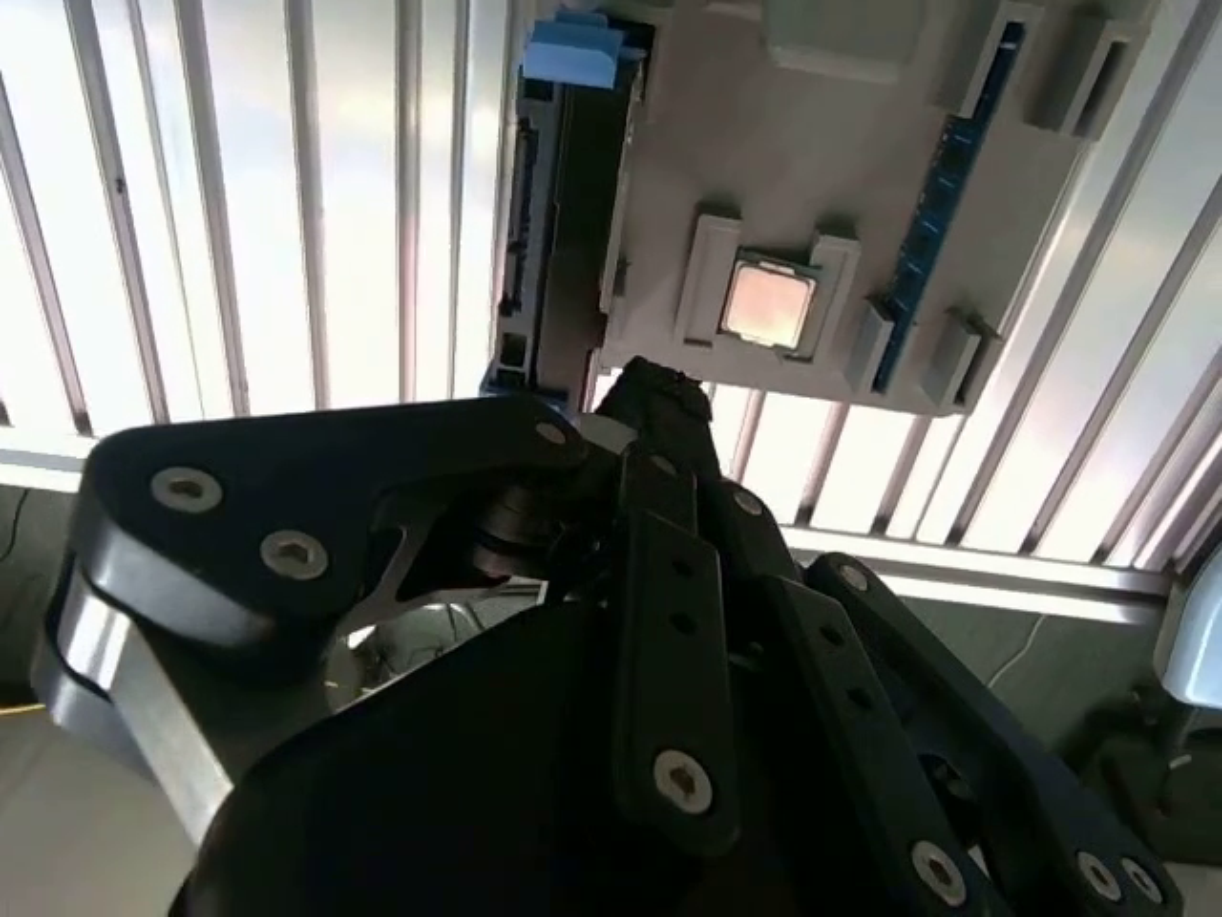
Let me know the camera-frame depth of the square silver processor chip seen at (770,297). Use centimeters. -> 30.5 centimeters.
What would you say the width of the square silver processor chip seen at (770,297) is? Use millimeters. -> 32 millimeters.
